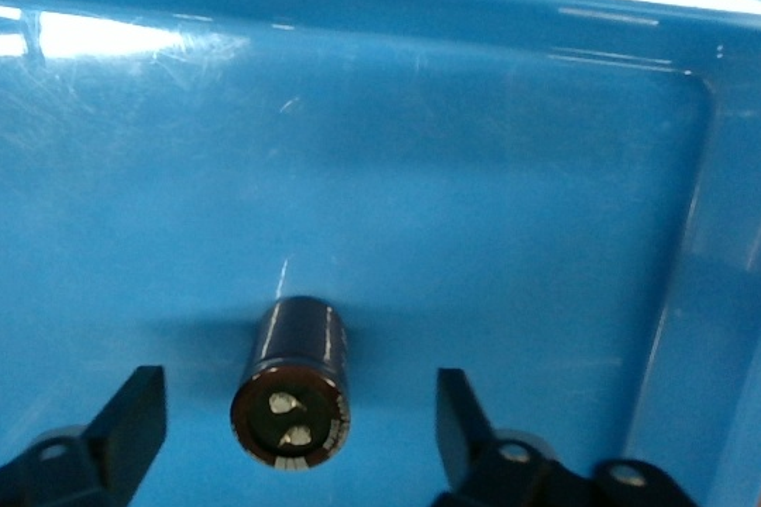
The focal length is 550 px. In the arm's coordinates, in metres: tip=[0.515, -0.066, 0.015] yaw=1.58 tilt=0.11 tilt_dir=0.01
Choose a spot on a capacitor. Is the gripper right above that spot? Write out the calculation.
Capacitor: at (291, 404)
Going straight down, the gripper lands at: (299, 406)
Gap right in the picture ≈ 0.000 m
Gap up in the picture ≈ 0.018 m
Picture right, in the arm's axes = (cos(yaw), sin(yaw)) = (cos(1.58), sin(1.58)) = (-0.009, 1.000)
Picture up, in the arm's axes = (-sin(yaw), cos(yaw)) = (-1.000, -0.009)
Move = gap right · picture right + gap up · picture up = 0.000 · (-0.009, 1.000) + 0.018 · (-1.000, -0.009) = (-0.018, 0.000) m
Goal = tip + move = (0.515, -0.066) + (-0.018, 0.000) = (0.497, -0.066) m
Length of the move = √((-0.018)² + 0.000²) = 0.018 m
Lined up (within 0.02 m)? 0.018 < 0.02, so yes
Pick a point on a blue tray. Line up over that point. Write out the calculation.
Blue tray: at (168, 116)
Going straight down, the gripper lands at: (299, 406)
Gap right in the picture ≈ -0.038 m
Gap up in the picture ≈ 0.087 m
Picture right, in the arm's axes = (cos(yaw), sin(yaw)) = (cos(1.58), sin(1.58)) = (-0.009, 1.000)
Picture up, in the arm's axes = (-sin(yaw), cos(yaw)) = (-1.000, -0.009)
Move = gap right · picture right + gap up · picture up = -0.038 · (-0.009, 1.000) + 0.087 · (-1.000, -0.009) = (-0.087, -0.039) m
Goal = tip + move = (0.515, -0.066) + (-0.087, -0.039) = (0.428, -0.105) m
Length of the move = √((-0.087)² + (-0.039)²) = 0.095 m
Already lined up (within 0.02 m)? 0.095 ≥ 0.02, so no
